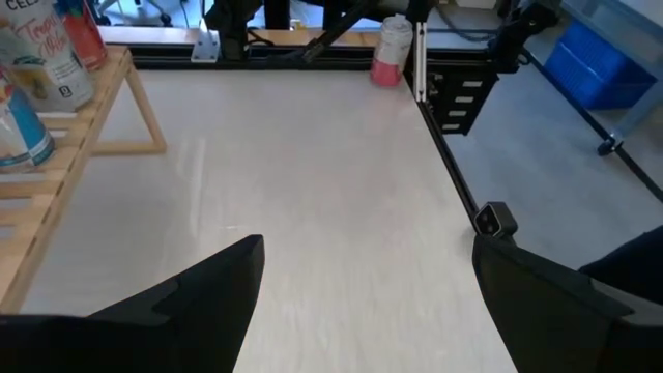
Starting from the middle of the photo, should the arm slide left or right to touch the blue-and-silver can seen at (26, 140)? left
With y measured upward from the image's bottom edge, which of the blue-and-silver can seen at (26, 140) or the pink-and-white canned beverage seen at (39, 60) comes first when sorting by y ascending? the blue-and-silver can
